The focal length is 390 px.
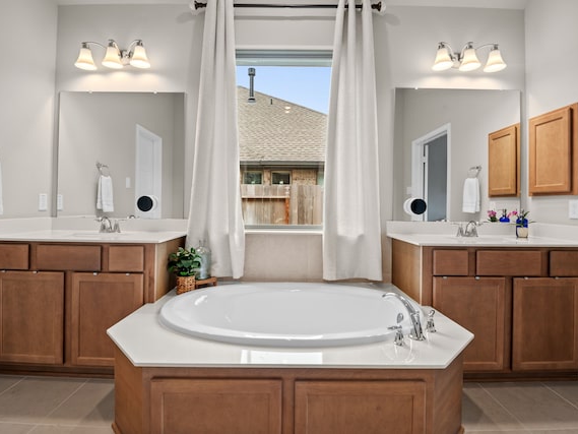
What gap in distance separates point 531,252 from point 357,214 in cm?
110

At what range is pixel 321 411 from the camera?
149 centimetres

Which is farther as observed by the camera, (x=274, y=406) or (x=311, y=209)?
(x=311, y=209)

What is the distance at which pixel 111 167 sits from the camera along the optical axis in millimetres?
2959

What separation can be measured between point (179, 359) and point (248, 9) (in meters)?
2.55

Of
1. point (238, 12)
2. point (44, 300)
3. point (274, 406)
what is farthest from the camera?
point (238, 12)

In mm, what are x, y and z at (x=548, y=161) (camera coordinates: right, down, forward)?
(1839, -396, 2774)

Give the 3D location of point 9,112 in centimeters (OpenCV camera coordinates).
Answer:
(-186, -70, 259)

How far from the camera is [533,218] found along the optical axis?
296 centimetres

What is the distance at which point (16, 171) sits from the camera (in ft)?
8.75

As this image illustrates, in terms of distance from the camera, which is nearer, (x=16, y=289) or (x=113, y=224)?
(x=16, y=289)

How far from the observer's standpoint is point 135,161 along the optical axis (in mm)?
2963

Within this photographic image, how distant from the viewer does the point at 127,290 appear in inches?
93.3

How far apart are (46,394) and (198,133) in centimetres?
185

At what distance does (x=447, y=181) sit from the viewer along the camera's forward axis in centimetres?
297

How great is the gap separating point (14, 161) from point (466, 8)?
3481 mm

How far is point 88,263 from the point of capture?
2379 mm

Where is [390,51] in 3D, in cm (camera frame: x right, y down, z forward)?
(78, -127, 299)

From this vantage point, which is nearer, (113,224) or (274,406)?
(274,406)

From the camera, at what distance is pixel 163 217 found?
298cm

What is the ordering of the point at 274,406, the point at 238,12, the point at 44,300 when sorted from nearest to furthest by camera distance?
1. the point at 274,406
2. the point at 44,300
3. the point at 238,12

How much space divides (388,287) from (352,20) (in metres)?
1.92

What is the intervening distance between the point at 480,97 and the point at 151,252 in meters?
2.68
